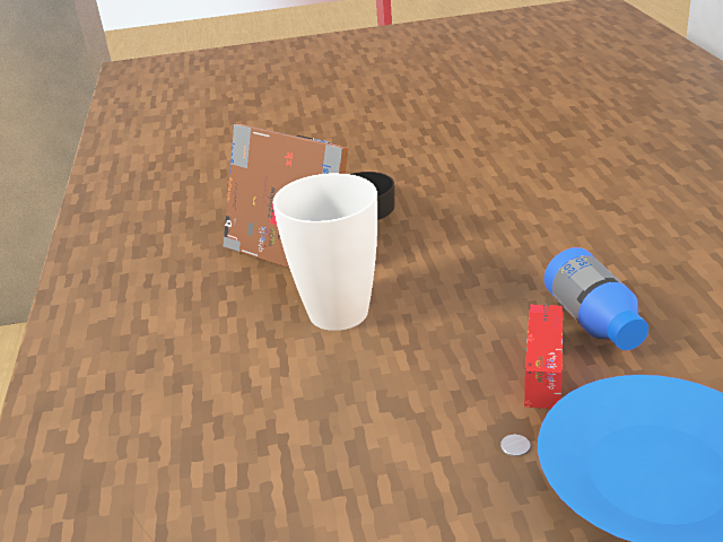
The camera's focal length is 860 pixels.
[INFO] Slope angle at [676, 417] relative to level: 26 deg
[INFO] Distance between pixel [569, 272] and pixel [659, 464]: 19.5 cm
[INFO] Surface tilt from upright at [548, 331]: 90 deg
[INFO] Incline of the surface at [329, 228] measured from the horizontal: 88 deg
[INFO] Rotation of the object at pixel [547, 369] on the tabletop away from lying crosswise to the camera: 79 deg
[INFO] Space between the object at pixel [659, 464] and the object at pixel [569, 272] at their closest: 4.1 cm
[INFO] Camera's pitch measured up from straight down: 58 deg
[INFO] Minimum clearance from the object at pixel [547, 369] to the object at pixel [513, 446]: 3.3 cm
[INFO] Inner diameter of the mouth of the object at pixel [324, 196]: 8.4 cm
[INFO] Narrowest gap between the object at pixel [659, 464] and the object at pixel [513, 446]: 2.0 cm
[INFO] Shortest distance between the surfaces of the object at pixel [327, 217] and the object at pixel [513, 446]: 18.7 cm
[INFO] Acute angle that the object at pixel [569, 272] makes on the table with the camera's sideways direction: 73 deg
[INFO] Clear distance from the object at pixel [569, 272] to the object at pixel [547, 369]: 1.4 cm
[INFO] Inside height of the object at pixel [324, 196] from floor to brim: 11.5 cm
